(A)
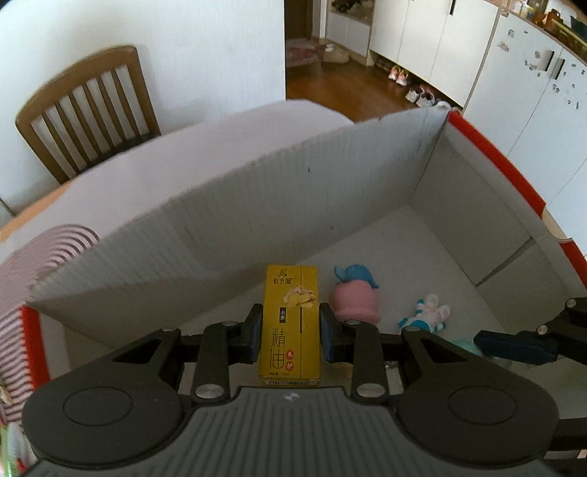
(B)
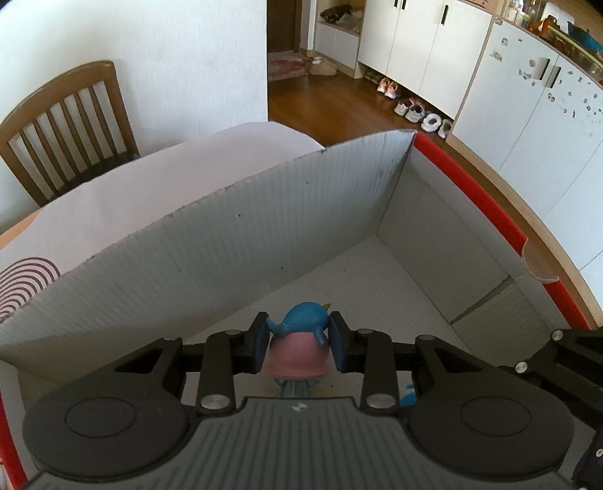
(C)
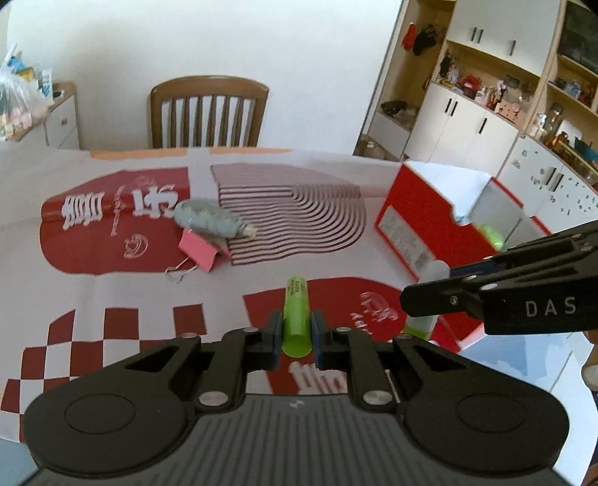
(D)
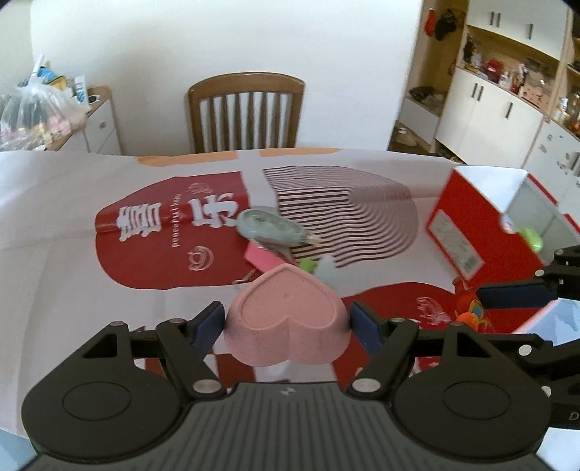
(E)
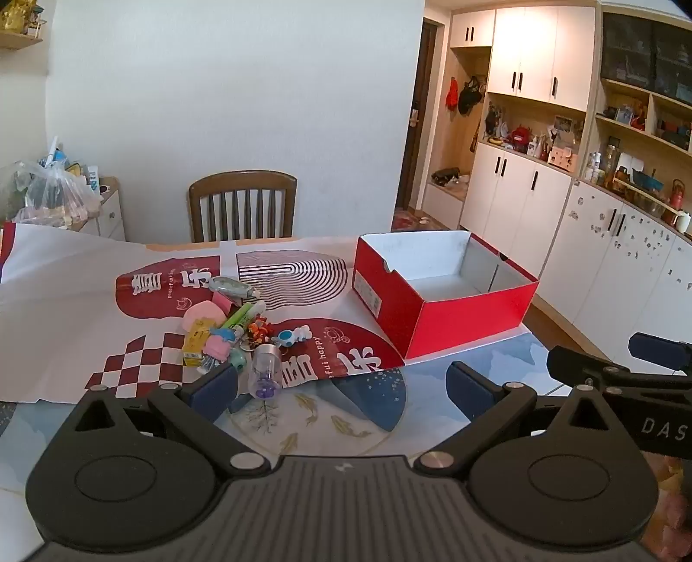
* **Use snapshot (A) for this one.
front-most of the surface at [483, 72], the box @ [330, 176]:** the box @ [330, 176]
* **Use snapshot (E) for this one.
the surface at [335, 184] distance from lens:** 141.6 cm
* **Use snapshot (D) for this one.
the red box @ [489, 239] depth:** 25.6 cm
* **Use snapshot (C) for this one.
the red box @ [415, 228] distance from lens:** 32.1 cm
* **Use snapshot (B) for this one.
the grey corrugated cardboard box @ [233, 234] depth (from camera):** 13.4 cm
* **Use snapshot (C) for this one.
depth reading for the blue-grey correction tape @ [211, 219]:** 29.9 cm
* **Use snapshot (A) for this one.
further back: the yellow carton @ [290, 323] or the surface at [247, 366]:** the surface at [247, 366]
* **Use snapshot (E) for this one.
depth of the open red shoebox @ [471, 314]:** 46.8 cm
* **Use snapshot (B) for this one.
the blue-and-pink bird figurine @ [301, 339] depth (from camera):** 13.3 cm
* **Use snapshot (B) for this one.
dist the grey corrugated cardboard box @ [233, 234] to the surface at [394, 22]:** 211.3 cm
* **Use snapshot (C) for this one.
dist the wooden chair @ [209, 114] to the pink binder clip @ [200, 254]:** 92.0 cm
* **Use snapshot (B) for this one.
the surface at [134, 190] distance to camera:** 25.4 cm
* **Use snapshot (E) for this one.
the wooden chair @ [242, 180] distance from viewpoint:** 122.5 cm
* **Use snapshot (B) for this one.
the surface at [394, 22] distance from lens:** 138.1 cm
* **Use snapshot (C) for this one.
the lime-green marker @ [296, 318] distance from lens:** 13.7 cm
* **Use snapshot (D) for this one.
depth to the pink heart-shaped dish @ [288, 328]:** 13.3 cm
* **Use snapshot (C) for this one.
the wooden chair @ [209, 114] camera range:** 97.6 cm
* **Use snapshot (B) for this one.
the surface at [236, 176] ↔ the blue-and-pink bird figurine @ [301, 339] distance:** 19.0 cm
